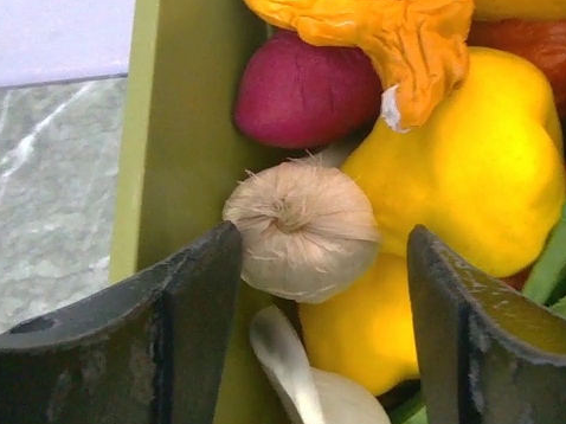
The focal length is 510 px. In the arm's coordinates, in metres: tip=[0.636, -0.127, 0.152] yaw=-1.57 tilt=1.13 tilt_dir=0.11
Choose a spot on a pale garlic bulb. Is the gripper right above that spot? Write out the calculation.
Pale garlic bulb: pixel (302, 229)
Going straight down, the gripper lands at: (322, 230)
Gap right in the image ≈ -0.005 m
Gap up in the image ≈ 0.001 m
Image right, in the arm's axes = (cos(yaw), sin(yaw)) = (cos(-1.57), sin(-1.57)) = (0.001, -1.000)
Image up, in the arm's axes = (-sin(yaw), cos(yaw)) = (1.000, 0.001)
Move = gap right × image right + gap up × image up = -0.005 × (0.001, -1.000) + 0.001 × (1.000, 0.001) = (0.001, 0.005) m
Goal = tip + move = (0.636, -0.127) + (0.001, 0.005) = (0.637, -0.122) m
Distance to move = √(0.001² + 0.005²) = 0.005 m
Lined up (within 0.02 m)? 0.005 < 0.02, so yes
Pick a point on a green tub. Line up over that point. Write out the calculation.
Green tub: pixel (180, 120)
Going straight down, the gripper lands at: (322, 230)
Gap right in the image ≈ -0.033 m
Gap up in the image ≈ 0.028 m
Image right, in the arm's axes = (cos(yaw), sin(yaw)) = (cos(-1.57), sin(-1.57)) = (0.001, -1.000)
Image up, in the arm's axes = (-sin(yaw), cos(yaw)) = (1.000, 0.001)
Move = gap right × image right + gap up × image up = -0.033 × (0.001, -1.000) + 0.028 × (1.000, 0.001) = (0.028, 0.033) m
Goal = tip + move = (0.636, -0.127) + (0.028, 0.033) = (0.664, -0.094) m
Distance to move = √(0.028² + 0.033²) = 0.043 m
Lined up to begin with (within 0.02 m)? 0.043 ≥ 0.02, so no
